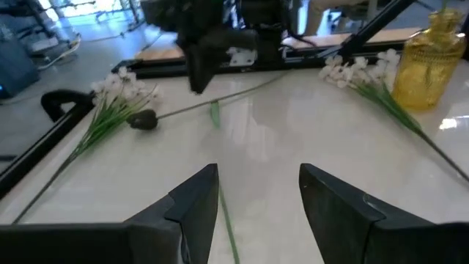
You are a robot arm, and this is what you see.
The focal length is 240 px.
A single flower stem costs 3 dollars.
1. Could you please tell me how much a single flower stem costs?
A single flower stem costs 3 dollars.
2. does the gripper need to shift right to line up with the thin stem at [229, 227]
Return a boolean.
False
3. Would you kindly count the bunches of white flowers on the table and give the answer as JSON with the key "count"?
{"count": 2}
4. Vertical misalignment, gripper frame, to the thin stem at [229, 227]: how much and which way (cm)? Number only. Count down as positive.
13.4
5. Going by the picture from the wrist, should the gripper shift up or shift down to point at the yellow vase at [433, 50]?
up
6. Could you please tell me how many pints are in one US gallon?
Eight pints
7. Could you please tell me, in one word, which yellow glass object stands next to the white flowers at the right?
Vase
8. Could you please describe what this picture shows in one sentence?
A black gripper reaches over a white table where white flowers, a dark flower and loose green stems lie near a yellow glass vase.
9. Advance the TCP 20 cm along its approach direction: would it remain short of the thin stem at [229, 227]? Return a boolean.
False
